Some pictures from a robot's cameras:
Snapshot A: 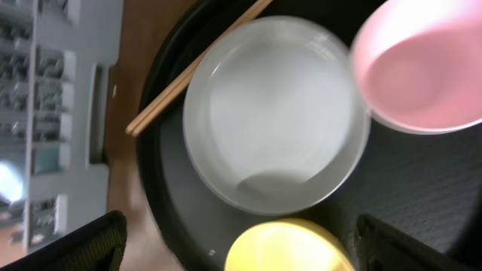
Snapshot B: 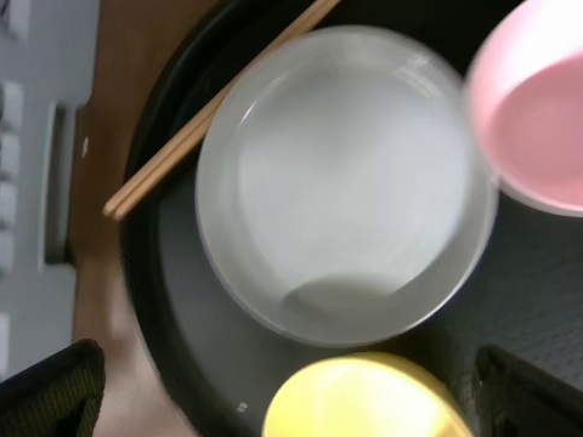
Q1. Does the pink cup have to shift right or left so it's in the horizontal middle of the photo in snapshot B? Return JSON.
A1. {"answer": "left"}

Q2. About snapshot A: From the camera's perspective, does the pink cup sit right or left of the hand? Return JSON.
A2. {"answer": "right"}

